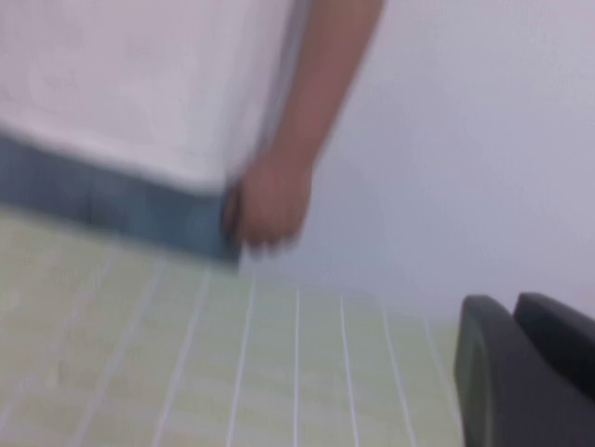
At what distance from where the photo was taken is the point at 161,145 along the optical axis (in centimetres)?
59.4

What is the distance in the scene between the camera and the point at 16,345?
1.362ft

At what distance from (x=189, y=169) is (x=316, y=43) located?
18.8cm

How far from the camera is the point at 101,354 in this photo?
43.7 centimetres

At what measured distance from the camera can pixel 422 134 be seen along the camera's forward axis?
2.216ft

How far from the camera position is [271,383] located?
47.2cm

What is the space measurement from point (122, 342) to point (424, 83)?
43.8 centimetres

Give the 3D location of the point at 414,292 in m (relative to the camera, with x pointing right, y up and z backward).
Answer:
(0.168, -0.085, -0.757)

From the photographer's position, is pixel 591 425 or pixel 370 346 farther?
pixel 370 346

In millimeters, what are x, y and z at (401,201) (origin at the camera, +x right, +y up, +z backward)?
(141, 36, -708)

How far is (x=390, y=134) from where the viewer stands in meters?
0.676

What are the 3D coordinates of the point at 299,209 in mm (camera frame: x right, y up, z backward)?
(11, 22, -608)

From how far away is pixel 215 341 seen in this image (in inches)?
19.52

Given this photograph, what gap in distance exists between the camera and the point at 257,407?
44.1 cm

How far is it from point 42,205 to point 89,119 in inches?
4.87

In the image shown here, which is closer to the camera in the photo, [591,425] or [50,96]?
[591,425]

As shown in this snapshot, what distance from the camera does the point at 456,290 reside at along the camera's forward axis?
753 millimetres

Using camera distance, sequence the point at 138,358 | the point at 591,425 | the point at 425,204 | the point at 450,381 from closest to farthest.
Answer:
the point at 591,425 → the point at 138,358 → the point at 450,381 → the point at 425,204

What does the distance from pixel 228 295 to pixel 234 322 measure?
4.3cm

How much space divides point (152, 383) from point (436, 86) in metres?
0.455

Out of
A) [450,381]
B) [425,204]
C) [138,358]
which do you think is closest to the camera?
[138,358]

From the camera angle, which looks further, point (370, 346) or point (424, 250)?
point (424, 250)

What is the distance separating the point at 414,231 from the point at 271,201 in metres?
0.223
